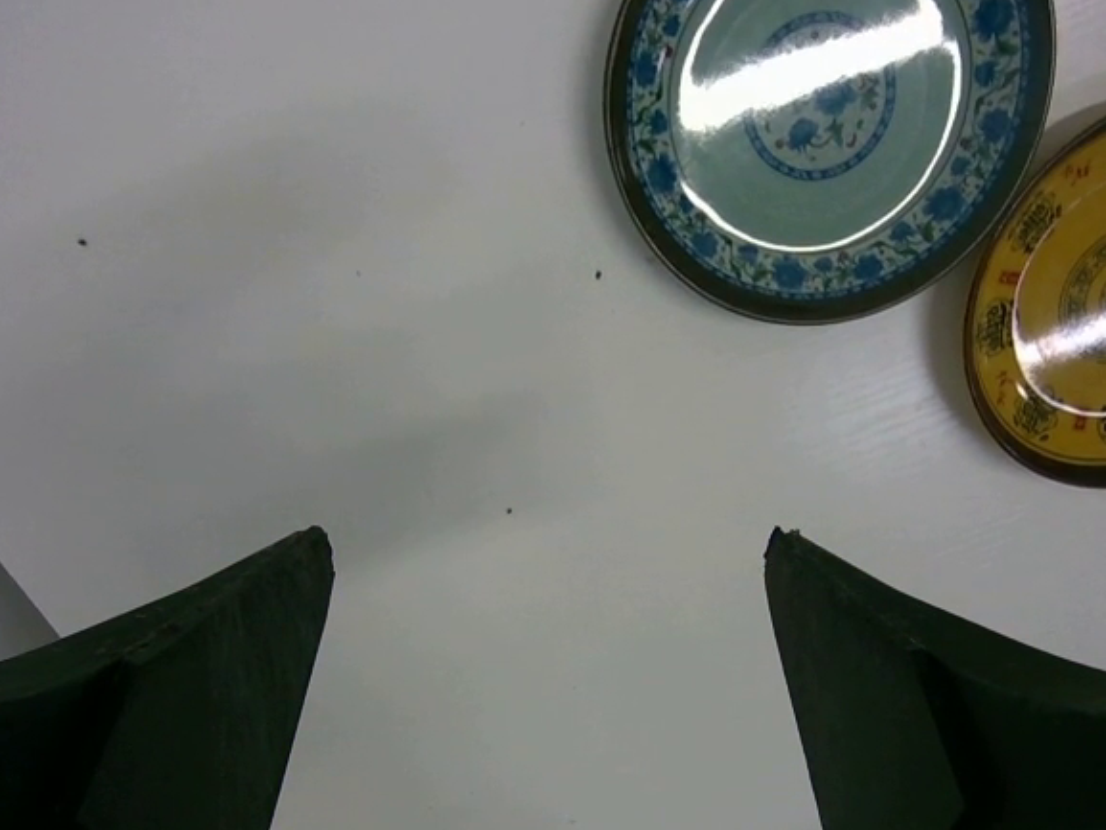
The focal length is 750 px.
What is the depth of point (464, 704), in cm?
35.8
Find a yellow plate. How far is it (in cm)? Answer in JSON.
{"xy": [1078, 299], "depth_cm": 29.1}
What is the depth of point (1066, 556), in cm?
33.8
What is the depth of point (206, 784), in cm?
10.0
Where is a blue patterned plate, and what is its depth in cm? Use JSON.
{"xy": [817, 148], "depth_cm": 26.7}
